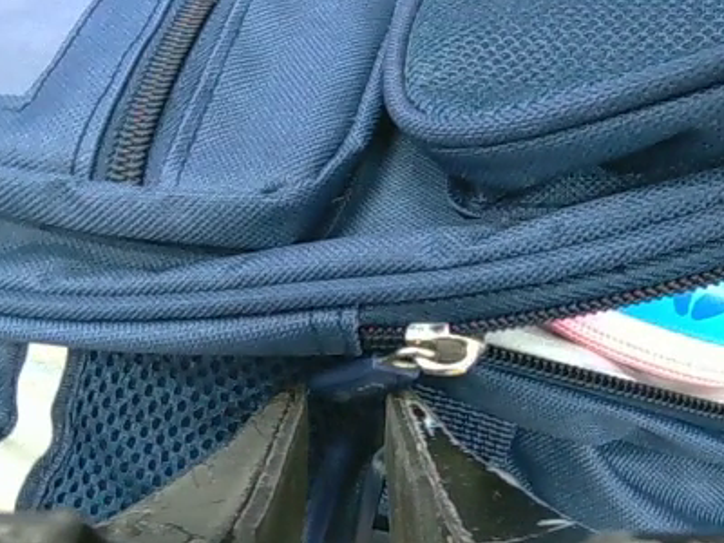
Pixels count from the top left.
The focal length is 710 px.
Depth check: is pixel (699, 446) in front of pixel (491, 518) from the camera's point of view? No
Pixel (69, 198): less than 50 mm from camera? No
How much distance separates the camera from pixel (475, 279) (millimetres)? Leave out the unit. 116
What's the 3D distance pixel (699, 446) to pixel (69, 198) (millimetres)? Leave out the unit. 137
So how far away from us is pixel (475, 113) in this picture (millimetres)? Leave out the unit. 120
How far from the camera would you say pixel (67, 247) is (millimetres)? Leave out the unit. 127
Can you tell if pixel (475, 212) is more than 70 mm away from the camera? Yes
